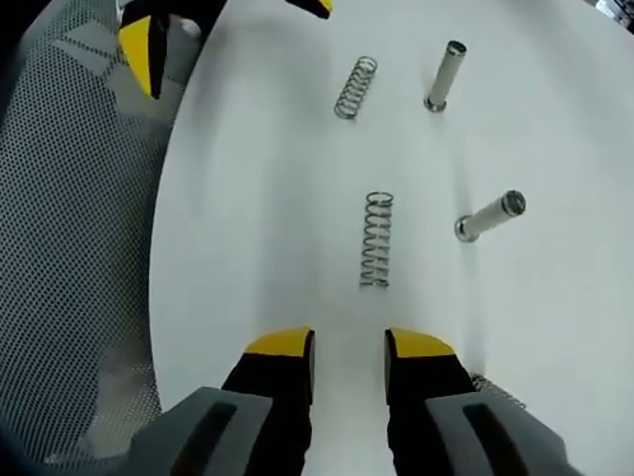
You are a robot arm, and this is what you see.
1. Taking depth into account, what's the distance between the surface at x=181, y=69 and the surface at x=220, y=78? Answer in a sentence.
Taking depth into account, the surface at x=181, y=69 and the surface at x=220, y=78 are 6.6 cm apart.
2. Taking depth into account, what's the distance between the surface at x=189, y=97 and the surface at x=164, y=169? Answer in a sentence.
Taking depth into account, the surface at x=189, y=97 and the surface at x=164, y=169 are 7.1 cm apart.
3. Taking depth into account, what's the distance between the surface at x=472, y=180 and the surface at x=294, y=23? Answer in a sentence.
Taking depth into account, the surface at x=472, y=180 and the surface at x=294, y=23 are 21.5 cm apart.
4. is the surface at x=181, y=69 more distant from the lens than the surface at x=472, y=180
yes
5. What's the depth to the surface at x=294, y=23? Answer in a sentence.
Along the camera's viewing axis, the surface at x=294, y=23 is 19.7 cm out.
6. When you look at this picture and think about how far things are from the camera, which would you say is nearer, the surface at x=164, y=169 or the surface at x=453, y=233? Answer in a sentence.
Between the surface at x=164, y=169 and the surface at x=453, y=233, the lens is nearest to the surface at x=453, y=233.
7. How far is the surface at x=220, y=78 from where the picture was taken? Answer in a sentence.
From the viewpoint of this photo, the surface at x=220, y=78 is 19.4 cm away.
